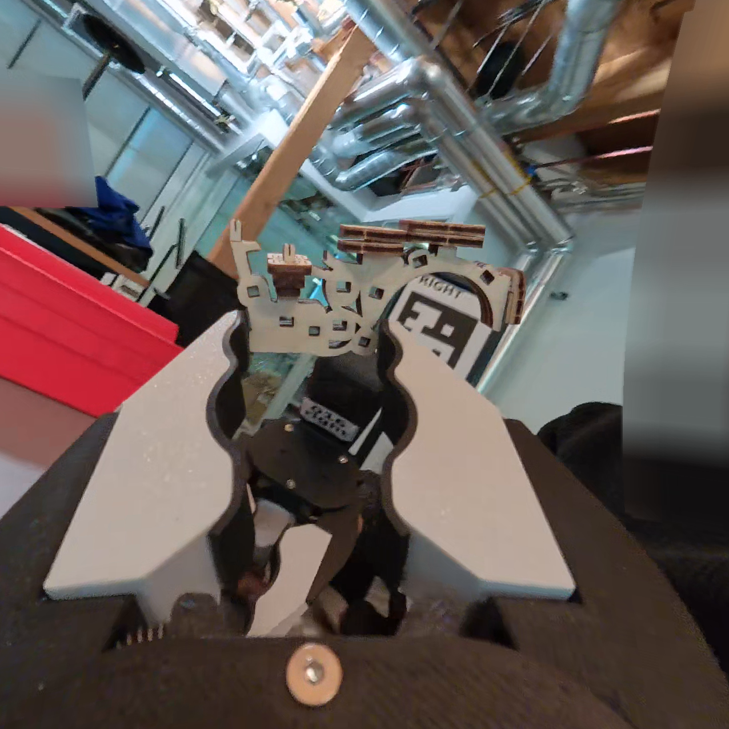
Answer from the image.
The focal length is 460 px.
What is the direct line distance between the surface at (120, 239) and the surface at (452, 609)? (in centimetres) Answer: 188
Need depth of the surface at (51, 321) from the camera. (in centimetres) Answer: 38
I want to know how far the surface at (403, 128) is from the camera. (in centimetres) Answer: 318
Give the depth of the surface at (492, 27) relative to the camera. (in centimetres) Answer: 315
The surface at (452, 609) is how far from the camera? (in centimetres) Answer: 7
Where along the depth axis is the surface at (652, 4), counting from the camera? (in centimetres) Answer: 265
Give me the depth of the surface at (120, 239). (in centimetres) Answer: 162
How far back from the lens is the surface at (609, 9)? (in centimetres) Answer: 192
